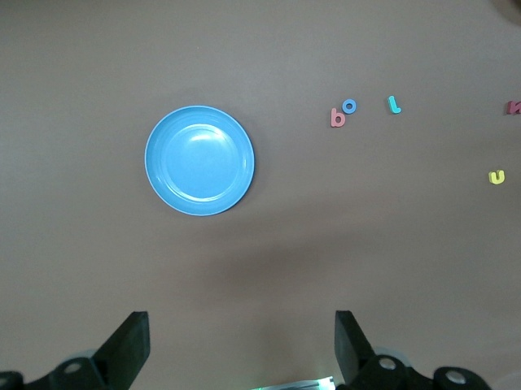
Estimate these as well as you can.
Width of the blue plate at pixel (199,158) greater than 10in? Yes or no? No
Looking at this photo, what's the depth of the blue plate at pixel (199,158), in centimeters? 58.3cm
